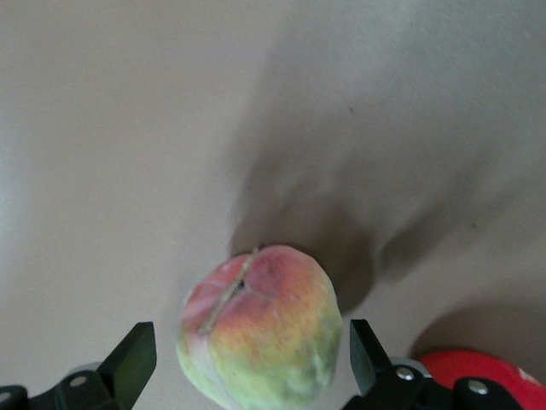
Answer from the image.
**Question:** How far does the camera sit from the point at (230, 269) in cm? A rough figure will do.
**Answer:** 16 centimeters

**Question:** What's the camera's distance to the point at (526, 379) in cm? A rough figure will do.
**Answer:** 14 centimeters

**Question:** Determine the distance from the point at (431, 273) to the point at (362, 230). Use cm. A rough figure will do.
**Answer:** 4 centimeters

